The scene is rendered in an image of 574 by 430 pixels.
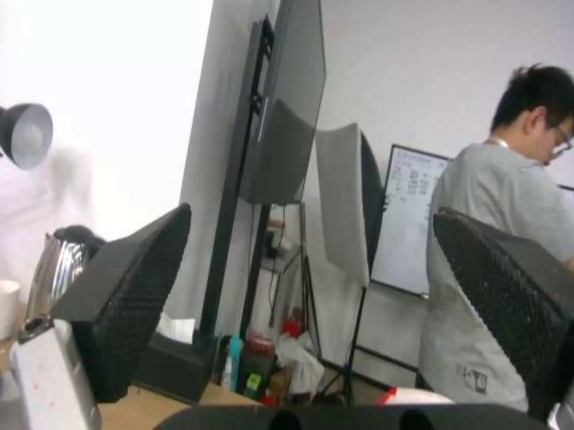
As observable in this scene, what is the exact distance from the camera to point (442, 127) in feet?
9.294

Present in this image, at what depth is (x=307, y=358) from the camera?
210.6 cm

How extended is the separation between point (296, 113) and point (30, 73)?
0.832 m

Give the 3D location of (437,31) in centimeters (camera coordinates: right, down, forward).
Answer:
(147.9, -135.0, 284.9)

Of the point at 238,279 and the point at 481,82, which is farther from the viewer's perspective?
the point at 481,82

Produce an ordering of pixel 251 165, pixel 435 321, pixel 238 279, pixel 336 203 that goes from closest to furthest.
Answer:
1. pixel 251 165
2. pixel 435 321
3. pixel 238 279
4. pixel 336 203

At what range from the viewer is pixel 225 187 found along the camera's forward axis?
92.2 centimetres

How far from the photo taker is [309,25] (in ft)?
3.068

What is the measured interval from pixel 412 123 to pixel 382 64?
1.791ft

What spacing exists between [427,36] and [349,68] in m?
0.777

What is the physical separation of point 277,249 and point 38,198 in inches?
57.78

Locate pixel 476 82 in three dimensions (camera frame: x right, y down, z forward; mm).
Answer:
(1820, -950, 2774)

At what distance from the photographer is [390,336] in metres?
2.946

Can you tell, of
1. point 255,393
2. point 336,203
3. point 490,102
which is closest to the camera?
point 255,393

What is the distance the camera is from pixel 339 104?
304.0 cm

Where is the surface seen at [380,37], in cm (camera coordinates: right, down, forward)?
(95.2, -135.2, 295.8)

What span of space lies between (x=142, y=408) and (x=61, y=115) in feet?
2.259

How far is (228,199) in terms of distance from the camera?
925mm

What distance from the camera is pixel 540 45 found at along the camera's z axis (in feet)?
8.767

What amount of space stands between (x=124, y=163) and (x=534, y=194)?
1.170m

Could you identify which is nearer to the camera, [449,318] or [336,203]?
[449,318]

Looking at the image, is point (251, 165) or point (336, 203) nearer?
point (251, 165)

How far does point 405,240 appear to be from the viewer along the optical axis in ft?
8.398
